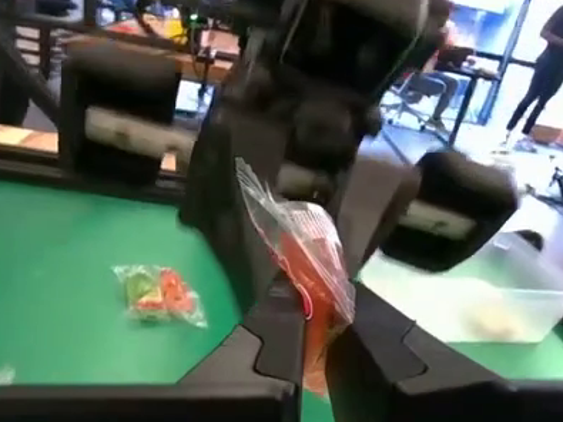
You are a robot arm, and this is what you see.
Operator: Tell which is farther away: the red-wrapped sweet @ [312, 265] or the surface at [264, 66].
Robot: surface at [264, 66]
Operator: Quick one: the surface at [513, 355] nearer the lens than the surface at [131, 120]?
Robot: no
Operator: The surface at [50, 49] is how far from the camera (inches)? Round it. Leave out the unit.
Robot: 62
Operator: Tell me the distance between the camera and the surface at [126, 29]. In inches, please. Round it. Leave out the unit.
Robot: 66
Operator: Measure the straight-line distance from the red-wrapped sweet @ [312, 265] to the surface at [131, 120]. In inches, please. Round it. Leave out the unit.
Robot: 4
